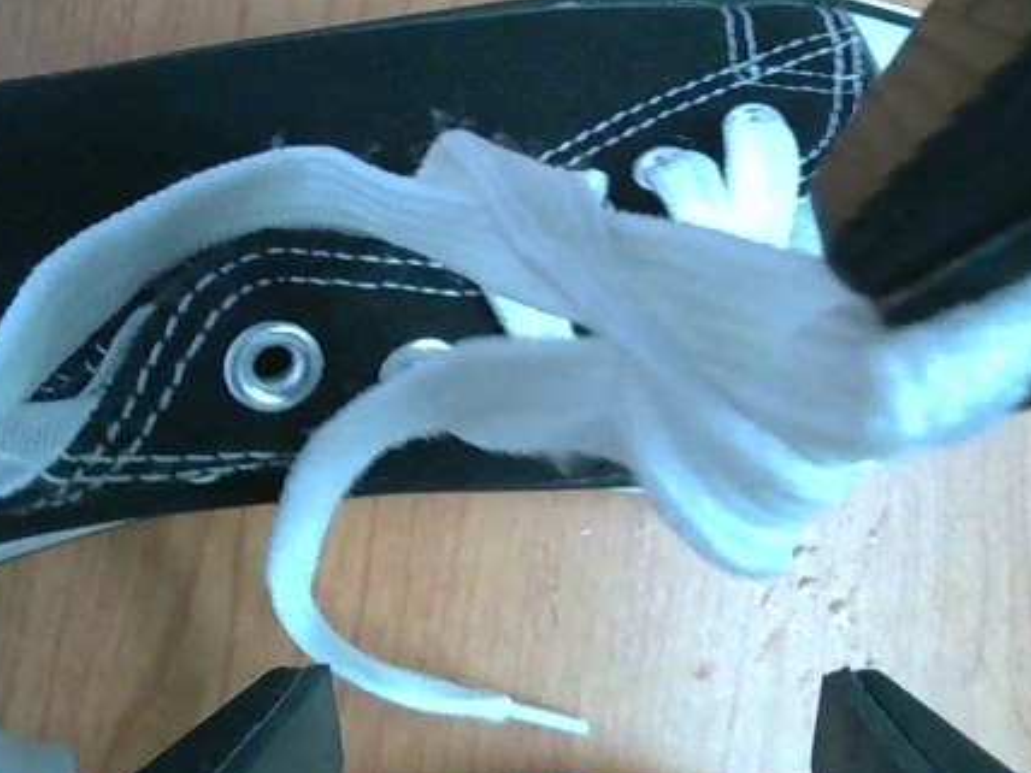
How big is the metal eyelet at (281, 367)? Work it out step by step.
Real span: about 1.2 cm
Endpoints: (225, 367), (323, 367)
Span in pixels = 323 - 225 = 98 px
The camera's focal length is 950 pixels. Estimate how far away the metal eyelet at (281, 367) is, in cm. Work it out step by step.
Distance from the camera = focal length * real span / span in pixels = 950 * 1.2 / 98 = 11.6 cm
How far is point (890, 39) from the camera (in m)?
0.154
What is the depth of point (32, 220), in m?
0.121
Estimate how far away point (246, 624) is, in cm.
15.4
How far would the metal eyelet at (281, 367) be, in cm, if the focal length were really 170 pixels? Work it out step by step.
Distance from the camera = focal length * real span / span in pixels = 170 * 1.2 / 98 = 2.1 cm
